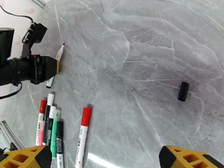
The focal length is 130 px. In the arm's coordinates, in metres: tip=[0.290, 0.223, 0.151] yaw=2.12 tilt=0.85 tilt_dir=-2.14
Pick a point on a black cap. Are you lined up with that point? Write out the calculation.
Black cap: at (183, 91)
Going straight down, the gripper lands at: (142, 137)
Gap right in the picture ≈ 0.081 m
Gap up in the picture ≈ 0.070 m
Picture right, in the arm's axes = (cos(yaw), sin(yaw)) = (cos(2.12), sin(2.12)) = (-0.522, 0.853)
Picture up, in the arm's axes = (-sin(yaw), cos(yaw)) = (-0.853, -0.522)
Move = gap right × picture right + gap up × picture up = 0.081 × (-0.522, 0.853) + 0.070 × (-0.853, -0.522) = (-0.102, 0.033) m
New position = tip + move = (0.290, 0.223) + (-0.102, 0.033) = (0.188, 0.256) m
Length of the move = √((-0.102)² + 0.033²) = 0.107 m
Lined up (within 0.02 m)? 0.107 ≥ 0.02, so no
